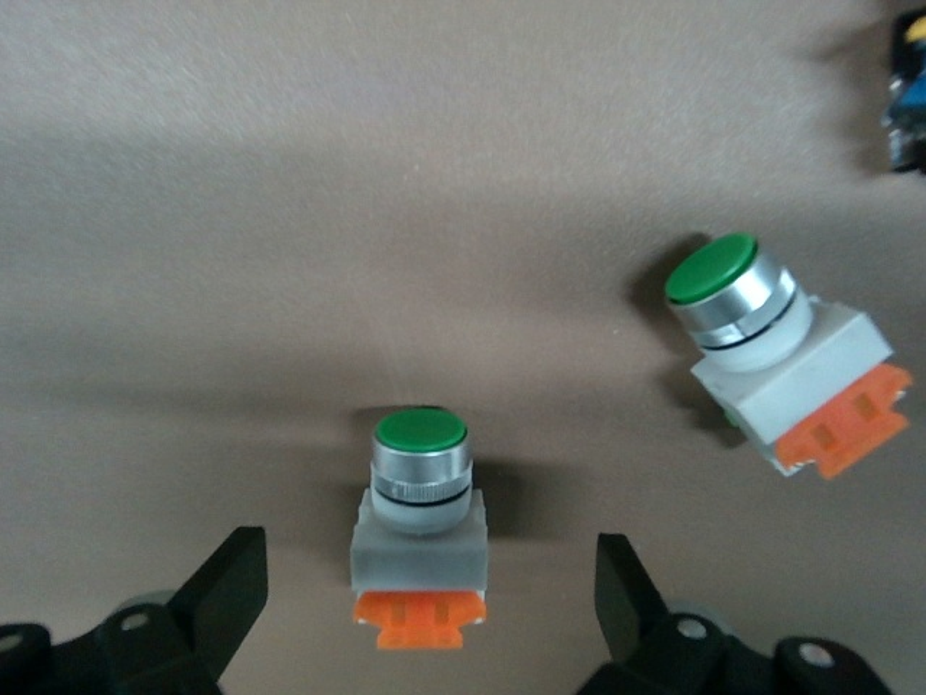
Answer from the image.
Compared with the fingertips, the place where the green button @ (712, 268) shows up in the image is higher.
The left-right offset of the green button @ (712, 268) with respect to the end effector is 70mm right.
